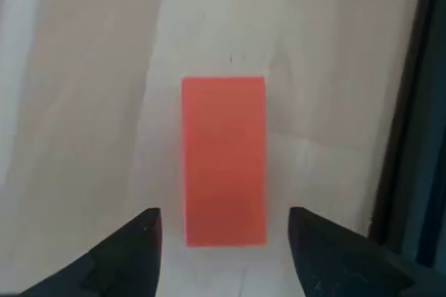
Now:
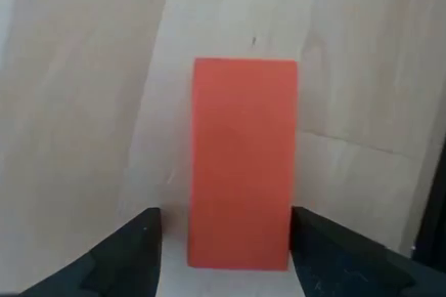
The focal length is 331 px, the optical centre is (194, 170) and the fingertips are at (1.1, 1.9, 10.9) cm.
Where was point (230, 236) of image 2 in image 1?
[218, 219]
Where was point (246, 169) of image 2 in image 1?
[227, 166]
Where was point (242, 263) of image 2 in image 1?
[229, 240]
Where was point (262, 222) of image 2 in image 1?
[243, 208]
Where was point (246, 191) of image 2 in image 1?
[228, 183]
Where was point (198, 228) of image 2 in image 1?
[192, 215]
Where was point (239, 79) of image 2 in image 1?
[220, 92]
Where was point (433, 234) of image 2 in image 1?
[384, 210]
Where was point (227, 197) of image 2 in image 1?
[213, 189]
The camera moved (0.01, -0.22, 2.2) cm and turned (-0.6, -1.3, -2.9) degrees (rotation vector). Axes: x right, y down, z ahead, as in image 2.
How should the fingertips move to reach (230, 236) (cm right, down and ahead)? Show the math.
In image 1: (218, 219)
Lens distortion: small
Without the rotation = (218, 219) rotated by (0.6, 1.3, 2.9) degrees = (223, 217)
Shift in y = 217 - 236 = -19 px
Pixels from centre = 217 - 170 = 47 px
Depth = (focal length * move down - pixels from centre * move ahead) / shift = (331 * (-0.22) - 47 * 2.2) / (-19) = (-72.82 - 103.4) / (-19) = -176.22 / (-19) = 9.3 cm
Right of the camera = (x - centre x) * depth / focal length = (230 - 194) * 9.3 / 331 = 1.0 cm
Down from the camera = (y - centre y) * depth / focal length = (236 - 170) * 9.3 / 331 = 1.9 cm
Offset = (right, down, depth) - fingertips = (1.0, 1.9, 9.3) - (1.1, 1.9, 10.9) = (-0.1, 0.0, -1.6) cm
Would the fingertips close on that exact spot? yes
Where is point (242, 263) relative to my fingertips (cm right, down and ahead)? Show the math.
In image 1: (229, 240)
Lens distortion: small
Without the rotation = (229, 240) rotated by (0.6, 1.3, 2.9) degrees = (233, 238)
Shift in y = 238 - 263 = -25 px
Pixels from centre = 238 - 170 = 68 px
Depth = (focal length * move down - pixels from centre * move ahead) / shift = (331 * (-0.22) - 68 * 2.2) / (-25) = (-72.82 - 149.6) / (-25) = -222.42 / (-25) = 8.9 cm
Right of the camera = (x - centre x) * depth / focal length = (242 - 194) * 8.9 / 331 = 1.3 cm
Down from the camera = (y - centre y) * depth / focal length = (263 - 170) * 8.9 / 331 = 2.5 cm
Offset = (right, down, depth) - fingertips = (1.3, 2.5, 8.9) - (1.1, 1.9, 10.9) = (0.2, 0.6, -2.0) cm
Would the fingertips close on that exact spot? yes
